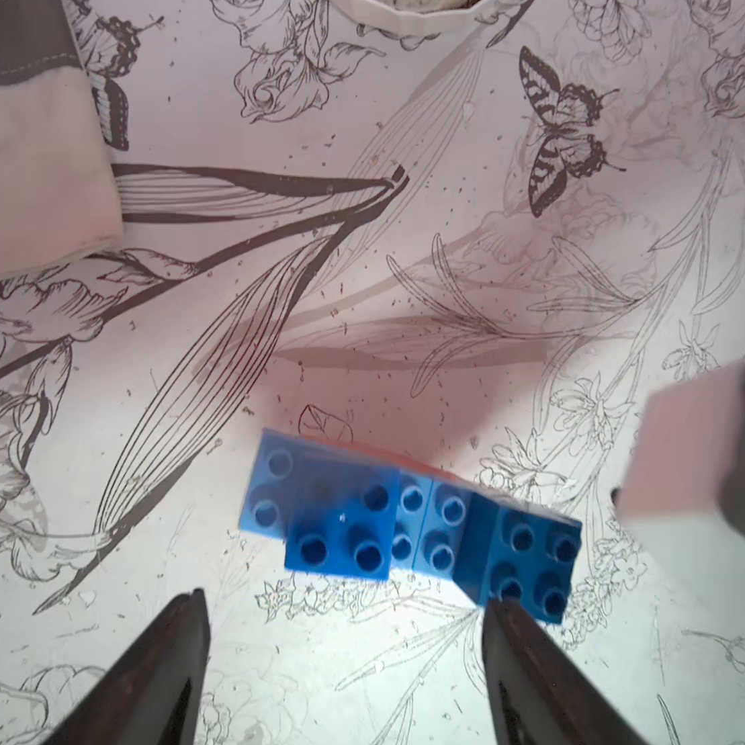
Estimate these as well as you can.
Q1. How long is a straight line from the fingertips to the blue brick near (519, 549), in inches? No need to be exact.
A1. The fingertips are 3 inches from the blue brick near (519, 549).

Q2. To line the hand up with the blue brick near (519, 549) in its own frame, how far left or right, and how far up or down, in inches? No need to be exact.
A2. The alignment correction needed for the blue brick near (519, 549) in the gripper's own frame is 2 inches right and 1 inch down.

